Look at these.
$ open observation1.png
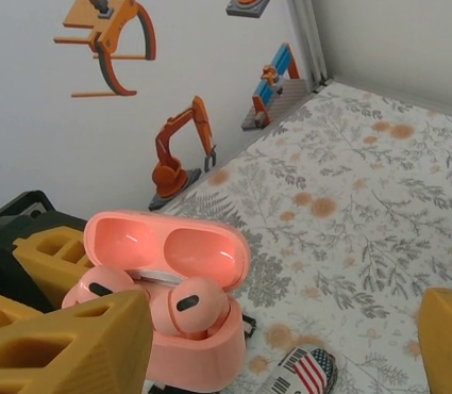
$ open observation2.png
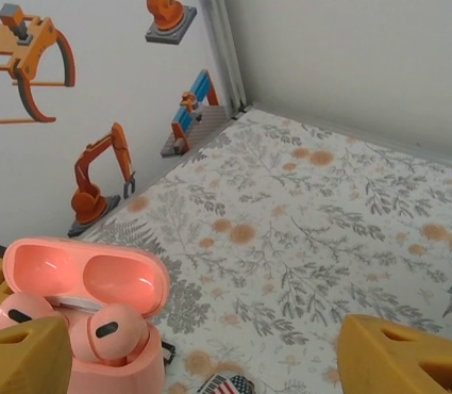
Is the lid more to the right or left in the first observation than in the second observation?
right

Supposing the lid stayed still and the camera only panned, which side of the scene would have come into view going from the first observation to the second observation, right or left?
right

